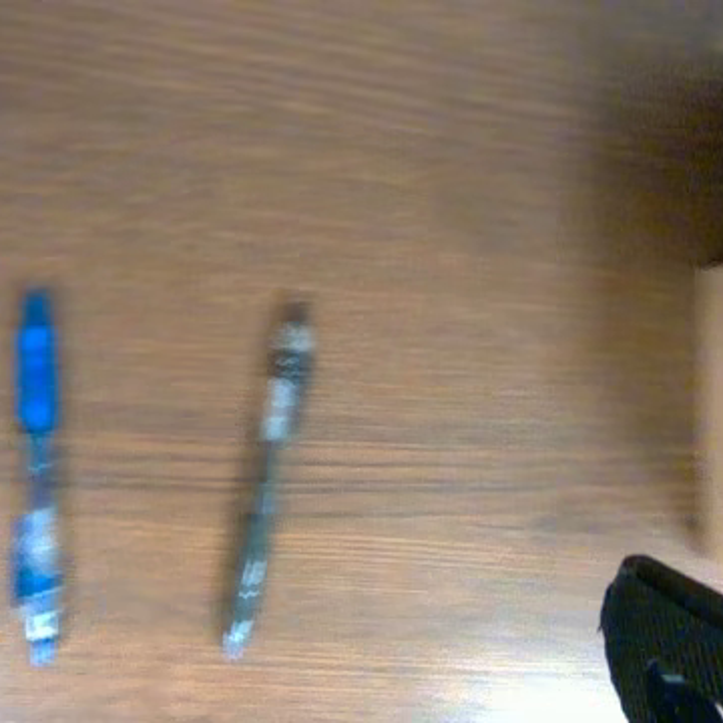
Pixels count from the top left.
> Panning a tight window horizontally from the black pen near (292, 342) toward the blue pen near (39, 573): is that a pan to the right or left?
left
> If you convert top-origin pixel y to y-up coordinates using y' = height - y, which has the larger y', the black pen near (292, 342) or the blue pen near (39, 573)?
the black pen
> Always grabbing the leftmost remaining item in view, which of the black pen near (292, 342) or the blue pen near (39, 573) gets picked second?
the black pen
